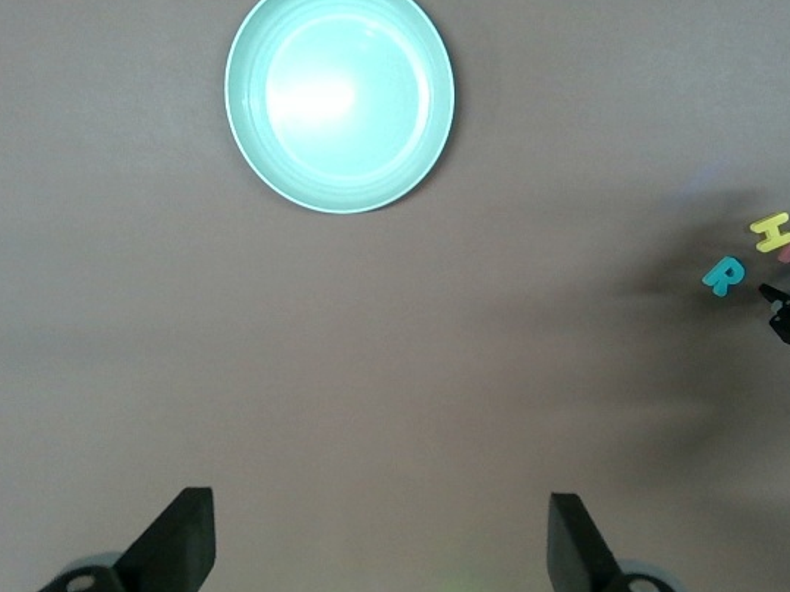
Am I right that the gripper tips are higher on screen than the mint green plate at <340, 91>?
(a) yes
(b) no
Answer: b
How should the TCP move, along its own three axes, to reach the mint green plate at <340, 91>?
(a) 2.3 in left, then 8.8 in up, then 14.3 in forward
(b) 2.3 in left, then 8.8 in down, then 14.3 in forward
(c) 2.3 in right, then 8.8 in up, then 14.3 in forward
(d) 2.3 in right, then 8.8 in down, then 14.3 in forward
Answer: a
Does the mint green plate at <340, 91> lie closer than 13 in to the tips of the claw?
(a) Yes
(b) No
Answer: b
